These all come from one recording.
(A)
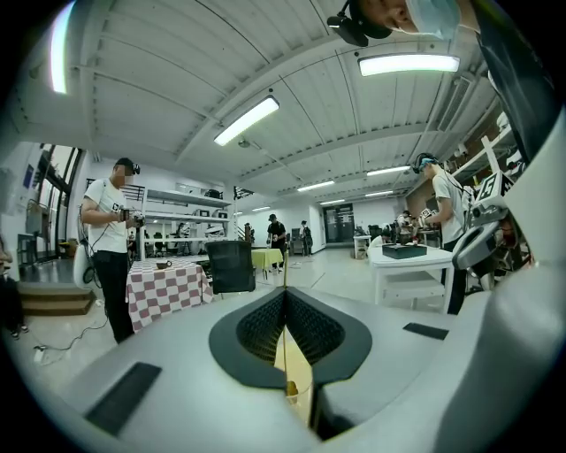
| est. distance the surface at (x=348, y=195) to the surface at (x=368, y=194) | 0.9 m |
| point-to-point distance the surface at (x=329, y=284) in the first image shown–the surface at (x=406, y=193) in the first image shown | 5.5 m |
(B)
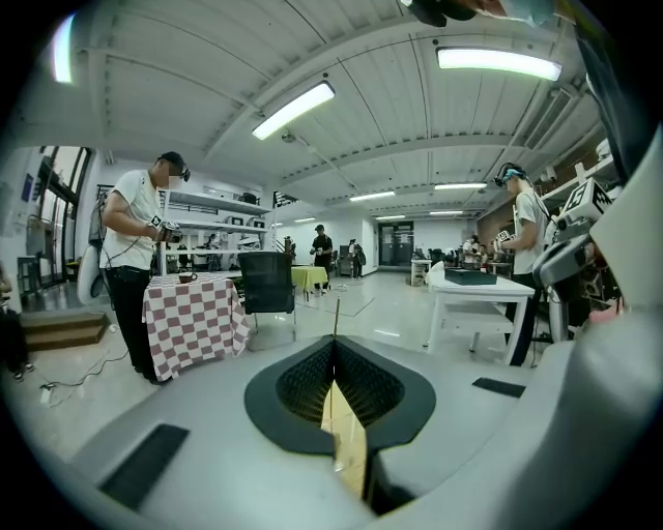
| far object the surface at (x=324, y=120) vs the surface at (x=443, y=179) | the surface at (x=443, y=179) |
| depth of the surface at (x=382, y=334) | 1.8 m |
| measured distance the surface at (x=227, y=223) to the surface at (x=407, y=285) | 5.0 m |
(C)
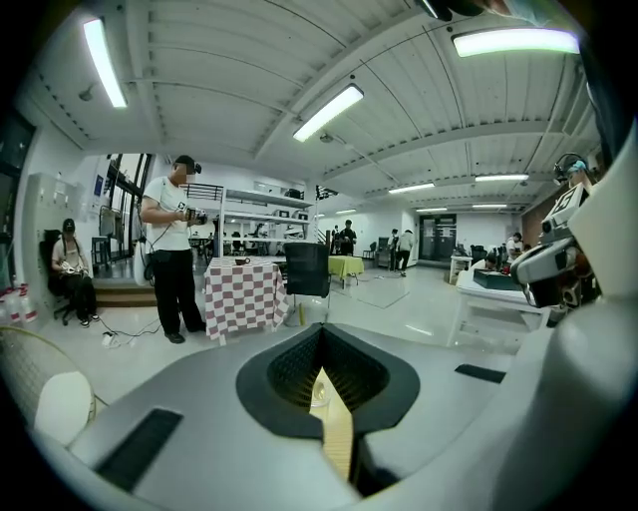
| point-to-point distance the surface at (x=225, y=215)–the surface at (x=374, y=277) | 4.1 m |
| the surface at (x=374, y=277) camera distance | 4.3 m |
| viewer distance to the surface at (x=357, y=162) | 3.2 m |
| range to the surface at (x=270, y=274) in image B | 1.4 m |
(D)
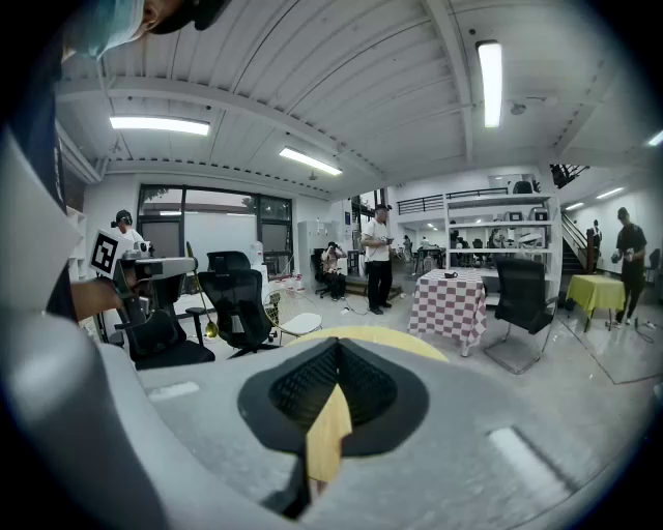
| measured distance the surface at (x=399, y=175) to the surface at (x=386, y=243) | 2.2 m |
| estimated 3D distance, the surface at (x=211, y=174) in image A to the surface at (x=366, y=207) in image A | 6.0 m |
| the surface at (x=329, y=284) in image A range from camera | 2.4 m |
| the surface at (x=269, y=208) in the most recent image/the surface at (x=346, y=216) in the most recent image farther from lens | the surface at (x=346, y=216) in the most recent image |
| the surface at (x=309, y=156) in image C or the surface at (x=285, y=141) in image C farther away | the surface at (x=309, y=156) in image C |
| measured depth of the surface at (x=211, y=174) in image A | 3.2 m |
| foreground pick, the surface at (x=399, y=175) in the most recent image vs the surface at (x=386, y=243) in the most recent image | the surface at (x=386, y=243) in the most recent image |
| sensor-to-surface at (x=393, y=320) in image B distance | 2.2 m |
